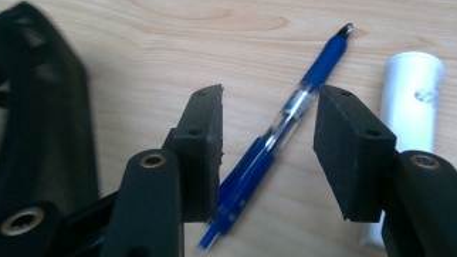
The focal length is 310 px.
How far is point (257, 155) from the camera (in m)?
0.148
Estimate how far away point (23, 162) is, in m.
0.116
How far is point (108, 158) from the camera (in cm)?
17.2
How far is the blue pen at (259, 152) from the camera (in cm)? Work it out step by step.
Real size ≈ 14.3 cm
Edge pixels: (199, 246), (342, 26)
Apparent size = √((342 − 199)² + (246 − 26)²) = 262 px
Depth = focal length × real size / apparent size = 310 × 14.3 / 262 = 16.9 cm
